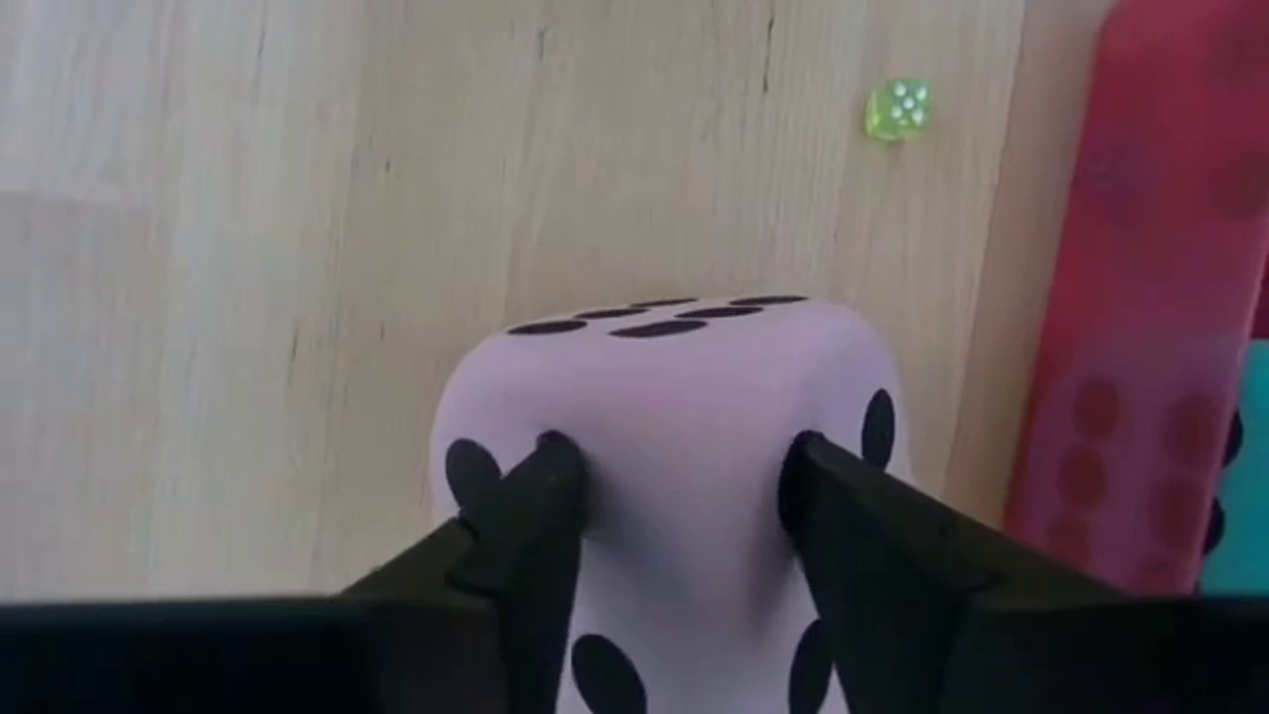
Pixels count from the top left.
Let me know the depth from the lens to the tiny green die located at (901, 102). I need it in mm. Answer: Approximately 182 millimetres.
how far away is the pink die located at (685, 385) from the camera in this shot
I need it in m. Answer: Somewhere near 0.097 metres.
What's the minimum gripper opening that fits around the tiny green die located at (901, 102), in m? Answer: Around 0.018 metres across.
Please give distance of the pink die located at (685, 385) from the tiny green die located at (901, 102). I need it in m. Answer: Estimated: 0.133 metres.
